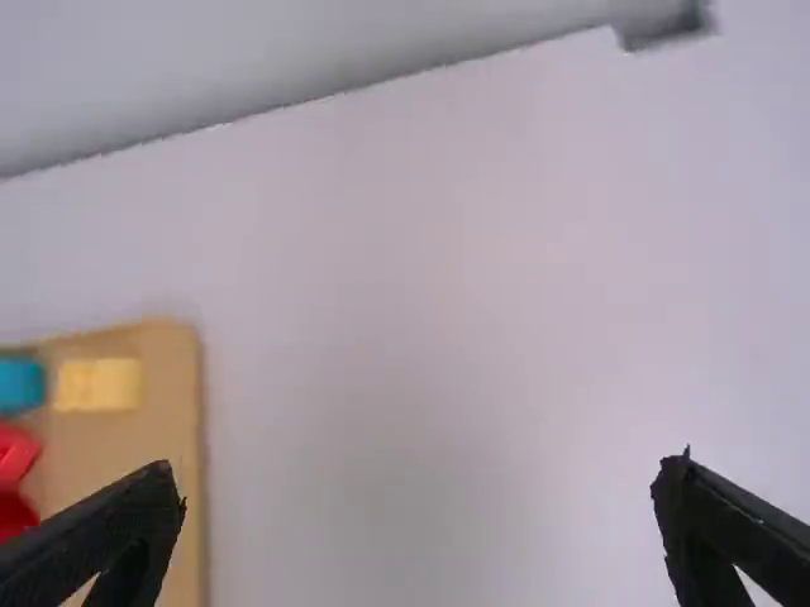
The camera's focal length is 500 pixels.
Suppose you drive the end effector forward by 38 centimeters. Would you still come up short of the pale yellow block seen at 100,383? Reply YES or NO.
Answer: NO
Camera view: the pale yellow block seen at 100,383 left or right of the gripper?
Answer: left
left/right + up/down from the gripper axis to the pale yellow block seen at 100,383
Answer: left 20.5 centimeters; down 11.1 centimeters
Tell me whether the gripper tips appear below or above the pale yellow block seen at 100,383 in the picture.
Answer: below
